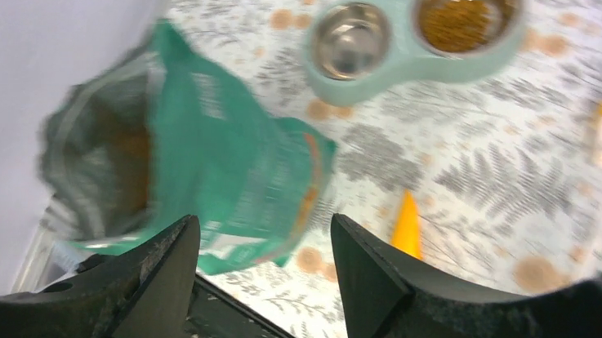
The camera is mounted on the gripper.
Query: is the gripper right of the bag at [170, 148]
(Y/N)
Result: Y
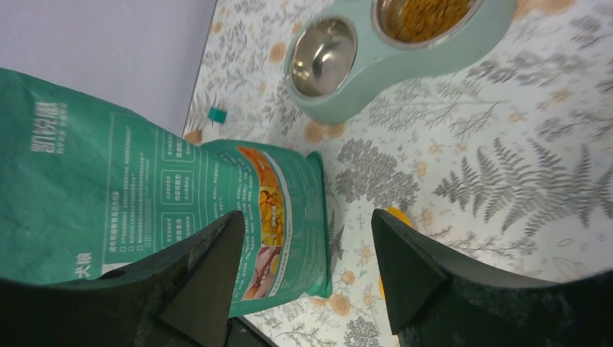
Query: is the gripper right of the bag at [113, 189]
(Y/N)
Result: Y
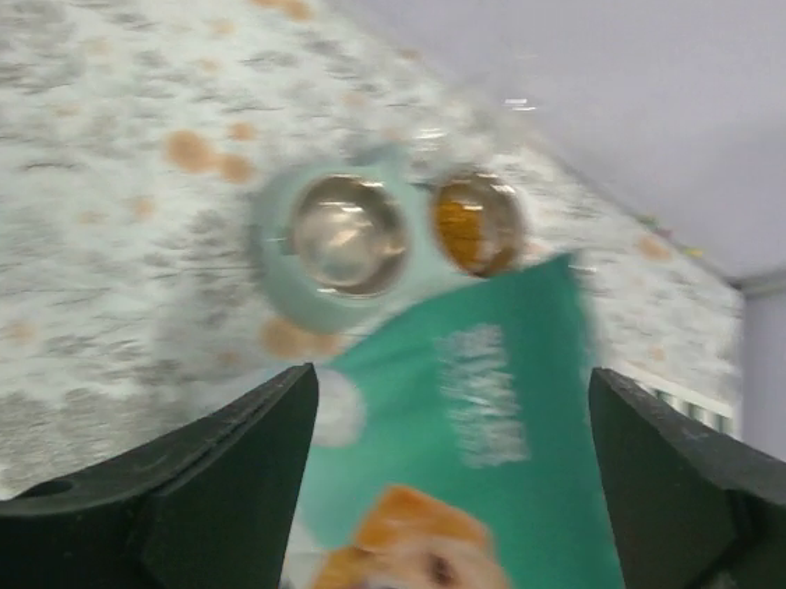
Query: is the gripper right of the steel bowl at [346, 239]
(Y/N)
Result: Y
